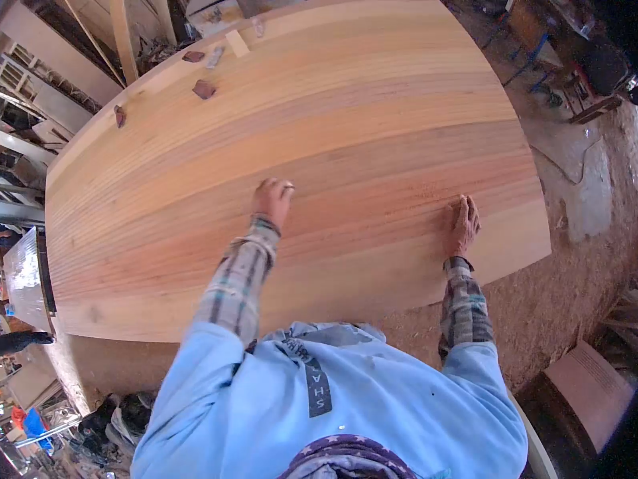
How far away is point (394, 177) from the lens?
563 mm

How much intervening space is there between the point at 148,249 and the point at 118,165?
0.37 m

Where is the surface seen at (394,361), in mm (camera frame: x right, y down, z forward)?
(106, 164, 292)

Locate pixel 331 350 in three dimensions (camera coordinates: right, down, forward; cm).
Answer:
(2.1, 15.4, 31.8)

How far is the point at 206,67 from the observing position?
0.62m

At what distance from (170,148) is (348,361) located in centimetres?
76.6

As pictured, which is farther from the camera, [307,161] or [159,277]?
[159,277]

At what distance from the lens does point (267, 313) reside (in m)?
0.64

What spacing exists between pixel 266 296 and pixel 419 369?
0.45 m

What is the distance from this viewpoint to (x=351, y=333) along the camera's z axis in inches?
15.86

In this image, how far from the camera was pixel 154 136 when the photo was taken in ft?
2.12

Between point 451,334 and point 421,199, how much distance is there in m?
0.32

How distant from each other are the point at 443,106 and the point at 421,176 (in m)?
0.23

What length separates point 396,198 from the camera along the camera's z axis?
566mm

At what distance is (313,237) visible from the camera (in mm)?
589

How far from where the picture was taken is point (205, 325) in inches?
11.86

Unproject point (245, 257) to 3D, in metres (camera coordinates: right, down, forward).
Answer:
(-0.130, 0.032, 0.421)

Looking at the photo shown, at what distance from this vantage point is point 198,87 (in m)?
0.62

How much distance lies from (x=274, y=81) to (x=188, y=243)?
54.4cm
